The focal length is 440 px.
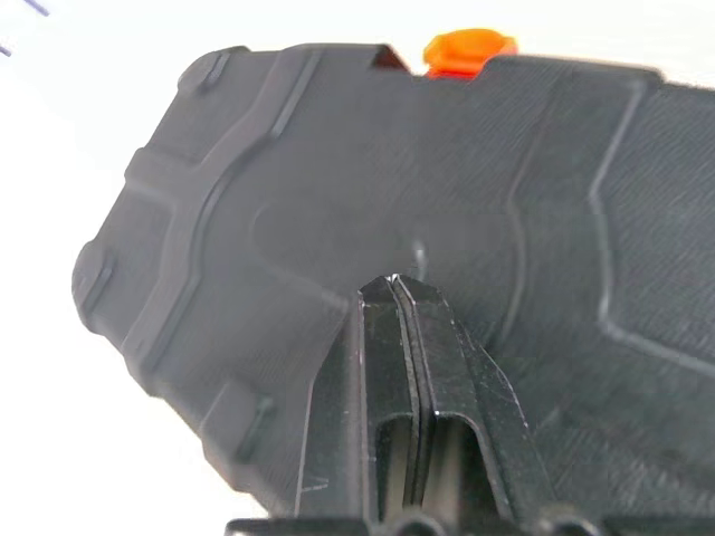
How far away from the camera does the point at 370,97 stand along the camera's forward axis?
144 mm

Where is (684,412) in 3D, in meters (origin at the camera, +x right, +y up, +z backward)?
(0.063, -0.027, -0.083)

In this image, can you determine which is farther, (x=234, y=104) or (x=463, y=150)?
(x=234, y=104)

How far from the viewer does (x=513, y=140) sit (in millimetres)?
114

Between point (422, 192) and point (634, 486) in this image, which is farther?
point (422, 192)

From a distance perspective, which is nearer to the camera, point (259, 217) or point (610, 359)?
point (610, 359)

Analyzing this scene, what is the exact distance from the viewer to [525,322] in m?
0.10

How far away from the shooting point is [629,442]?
0.09 m

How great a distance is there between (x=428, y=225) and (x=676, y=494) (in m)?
0.07

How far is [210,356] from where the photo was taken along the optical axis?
135mm

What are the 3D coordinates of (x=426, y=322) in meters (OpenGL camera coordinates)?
(0.012, -0.009, -0.075)

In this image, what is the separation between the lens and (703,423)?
8.1cm

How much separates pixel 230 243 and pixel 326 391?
0.10 meters

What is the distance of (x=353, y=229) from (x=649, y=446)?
3.27 inches

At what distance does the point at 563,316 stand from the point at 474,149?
0.05 meters

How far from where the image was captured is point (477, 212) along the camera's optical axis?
10.9 centimetres

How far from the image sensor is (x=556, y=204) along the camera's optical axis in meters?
0.10

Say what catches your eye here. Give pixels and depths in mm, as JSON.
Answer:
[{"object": "textured lid", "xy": [336, 190], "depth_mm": 133}]
